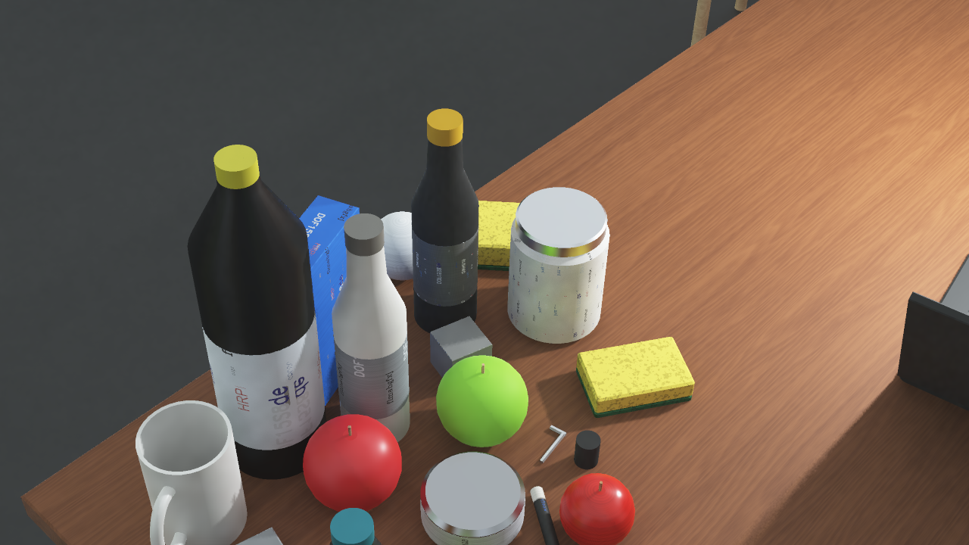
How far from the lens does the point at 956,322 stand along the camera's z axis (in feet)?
3.210

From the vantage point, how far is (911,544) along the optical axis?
103.9cm

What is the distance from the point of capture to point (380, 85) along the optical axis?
2847mm

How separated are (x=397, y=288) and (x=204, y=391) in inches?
8.44

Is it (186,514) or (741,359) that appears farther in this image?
(741,359)

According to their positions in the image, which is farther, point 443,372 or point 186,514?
point 443,372

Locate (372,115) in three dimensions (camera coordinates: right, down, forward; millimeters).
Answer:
(-244, -341, 2765)

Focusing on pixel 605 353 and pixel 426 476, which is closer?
pixel 426 476

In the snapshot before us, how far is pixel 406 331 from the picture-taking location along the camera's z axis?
1.034m

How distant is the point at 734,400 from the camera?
1147 mm

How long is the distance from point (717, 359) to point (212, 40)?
2068mm

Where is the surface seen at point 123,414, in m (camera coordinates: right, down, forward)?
(-0.609, 0.240, 2.148)

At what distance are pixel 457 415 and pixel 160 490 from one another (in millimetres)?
248

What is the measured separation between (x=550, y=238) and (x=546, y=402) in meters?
0.149

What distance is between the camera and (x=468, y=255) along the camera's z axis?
1.138 m

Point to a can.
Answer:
(472, 500)

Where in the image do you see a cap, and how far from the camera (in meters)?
[587,450], 1.069 meters

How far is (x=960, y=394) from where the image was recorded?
111.9cm

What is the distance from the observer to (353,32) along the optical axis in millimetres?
2996
